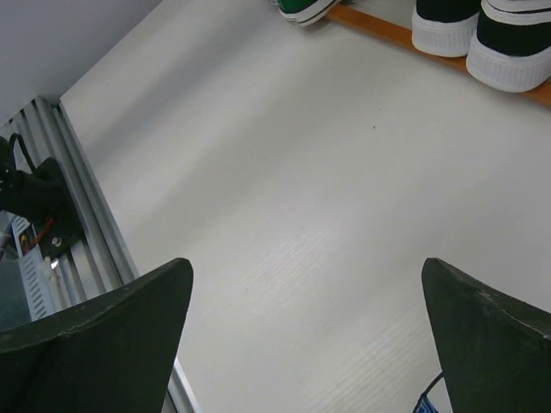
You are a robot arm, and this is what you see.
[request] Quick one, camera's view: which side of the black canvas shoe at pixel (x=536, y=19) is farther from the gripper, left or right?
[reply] right
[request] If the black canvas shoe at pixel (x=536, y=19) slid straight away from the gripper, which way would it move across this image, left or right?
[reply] right
